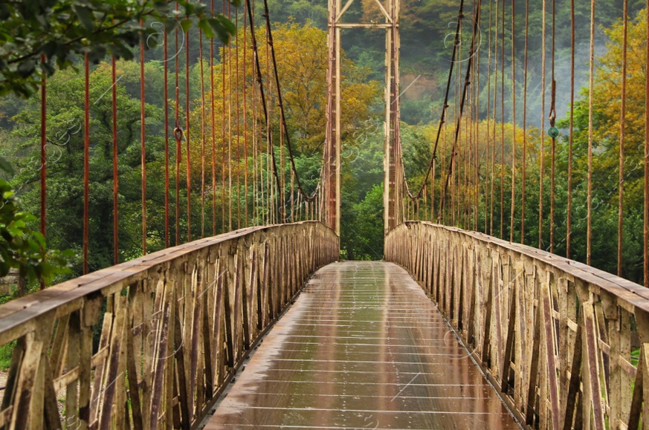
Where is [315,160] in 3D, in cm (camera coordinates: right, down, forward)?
(-27, -164, 2807)

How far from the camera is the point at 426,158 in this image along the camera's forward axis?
29.1 meters

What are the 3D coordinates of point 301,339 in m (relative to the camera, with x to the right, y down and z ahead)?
(-0.15, 0.81, 6.21)

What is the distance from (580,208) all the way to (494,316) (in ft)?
60.6

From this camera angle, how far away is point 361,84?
1275 inches

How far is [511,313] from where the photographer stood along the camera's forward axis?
4230 mm

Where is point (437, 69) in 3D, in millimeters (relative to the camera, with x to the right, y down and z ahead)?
(5289, -6831, 44067)

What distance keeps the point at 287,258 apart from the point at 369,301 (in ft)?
3.98

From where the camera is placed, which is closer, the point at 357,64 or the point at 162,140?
the point at 162,140

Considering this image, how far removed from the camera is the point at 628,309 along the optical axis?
2.30 metres

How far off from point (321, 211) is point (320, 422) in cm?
1586

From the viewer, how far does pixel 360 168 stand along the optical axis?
122 feet

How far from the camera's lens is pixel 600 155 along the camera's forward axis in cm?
2165

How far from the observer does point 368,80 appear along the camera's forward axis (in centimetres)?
4356

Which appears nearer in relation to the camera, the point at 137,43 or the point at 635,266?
the point at 137,43

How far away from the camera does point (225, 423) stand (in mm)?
3787

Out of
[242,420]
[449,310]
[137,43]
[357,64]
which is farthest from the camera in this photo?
[357,64]

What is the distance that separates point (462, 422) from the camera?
3.90 m

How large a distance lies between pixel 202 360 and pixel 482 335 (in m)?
1.83

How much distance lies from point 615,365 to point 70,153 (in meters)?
17.2

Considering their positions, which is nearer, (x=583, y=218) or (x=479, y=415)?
(x=479, y=415)

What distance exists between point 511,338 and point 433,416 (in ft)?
1.78

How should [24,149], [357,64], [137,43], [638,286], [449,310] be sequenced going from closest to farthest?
[137,43]
[638,286]
[449,310]
[24,149]
[357,64]
